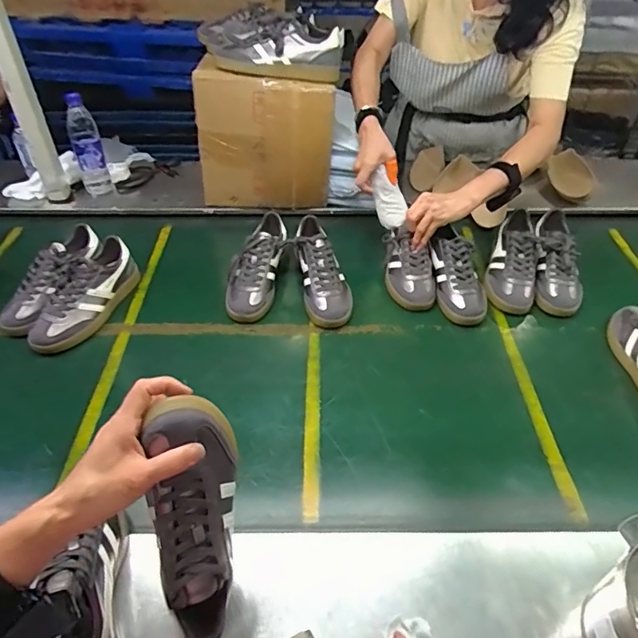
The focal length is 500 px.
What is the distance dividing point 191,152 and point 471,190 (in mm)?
1280

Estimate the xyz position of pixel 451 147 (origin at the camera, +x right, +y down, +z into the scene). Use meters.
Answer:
(0.338, -0.435, 1.266)

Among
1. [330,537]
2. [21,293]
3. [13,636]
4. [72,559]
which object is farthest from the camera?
[21,293]

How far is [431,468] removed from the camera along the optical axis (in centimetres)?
72.0

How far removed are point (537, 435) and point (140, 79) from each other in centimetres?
164.0

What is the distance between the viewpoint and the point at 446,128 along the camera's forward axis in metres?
1.230

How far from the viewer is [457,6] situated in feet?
3.379

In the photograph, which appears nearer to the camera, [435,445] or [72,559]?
[72,559]

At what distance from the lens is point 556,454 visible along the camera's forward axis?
732 millimetres

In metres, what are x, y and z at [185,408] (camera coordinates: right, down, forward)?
(-0.116, 0.078, 0.431)

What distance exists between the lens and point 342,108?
1.177m

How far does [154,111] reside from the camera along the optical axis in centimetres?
179.2

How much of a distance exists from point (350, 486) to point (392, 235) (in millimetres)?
528

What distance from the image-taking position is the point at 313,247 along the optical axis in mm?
943

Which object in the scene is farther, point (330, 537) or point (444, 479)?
point (444, 479)

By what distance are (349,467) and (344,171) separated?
0.649 m

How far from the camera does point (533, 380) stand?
2.742ft

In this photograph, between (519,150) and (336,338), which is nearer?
(336,338)

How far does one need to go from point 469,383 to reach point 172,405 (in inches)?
21.37

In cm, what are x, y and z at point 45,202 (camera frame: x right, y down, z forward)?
(-60.6, -25.7, 110.1)

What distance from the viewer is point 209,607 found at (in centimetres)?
49.4

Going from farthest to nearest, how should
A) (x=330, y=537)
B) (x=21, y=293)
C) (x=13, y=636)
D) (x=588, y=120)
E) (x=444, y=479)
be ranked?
(x=588, y=120) > (x=21, y=293) > (x=444, y=479) > (x=330, y=537) > (x=13, y=636)

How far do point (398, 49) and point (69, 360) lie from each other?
90.0cm
